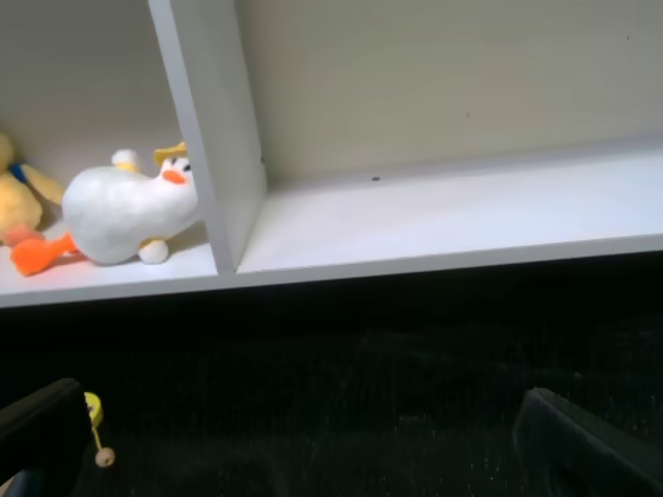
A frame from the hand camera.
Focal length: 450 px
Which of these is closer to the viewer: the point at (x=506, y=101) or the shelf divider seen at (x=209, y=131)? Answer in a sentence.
Of the two, the point at (x=506, y=101) and the shelf divider seen at (x=209, y=131), the one nearest the camera is the shelf divider seen at (x=209, y=131).

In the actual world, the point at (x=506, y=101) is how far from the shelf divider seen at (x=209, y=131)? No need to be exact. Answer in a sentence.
The straight-line distance between the point at (x=506, y=101) and the shelf divider seen at (x=209, y=131) is 29cm.

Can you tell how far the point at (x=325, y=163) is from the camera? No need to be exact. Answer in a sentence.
In camera coordinates, the point at (x=325, y=163) has a depth of 46cm.

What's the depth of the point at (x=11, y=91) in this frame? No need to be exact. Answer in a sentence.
The point at (x=11, y=91) is at a depth of 42cm.

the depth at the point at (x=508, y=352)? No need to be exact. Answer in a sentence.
The camera sees the point at (x=508, y=352) at a depth of 34cm.

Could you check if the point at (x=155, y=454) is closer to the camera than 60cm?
Yes

